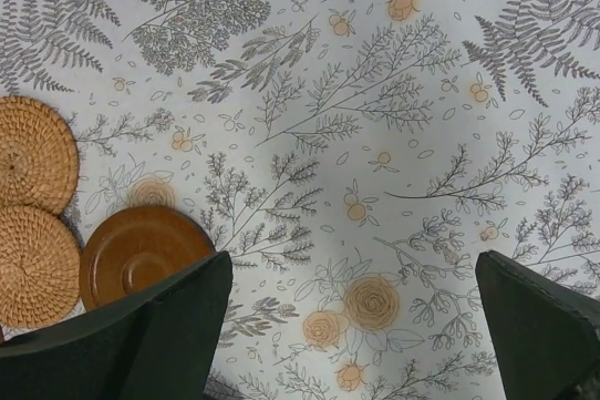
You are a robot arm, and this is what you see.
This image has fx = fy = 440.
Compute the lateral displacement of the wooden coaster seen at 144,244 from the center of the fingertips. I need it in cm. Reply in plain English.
Maybe 15.7 cm to the left.
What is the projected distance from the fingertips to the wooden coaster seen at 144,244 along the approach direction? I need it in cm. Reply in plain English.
10.2 cm along the approach axis.
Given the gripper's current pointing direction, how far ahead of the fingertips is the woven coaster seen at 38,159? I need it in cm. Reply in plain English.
16.0 cm in the pointing direction.
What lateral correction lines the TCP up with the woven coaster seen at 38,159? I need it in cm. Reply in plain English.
Just about 24.7 cm to the left.
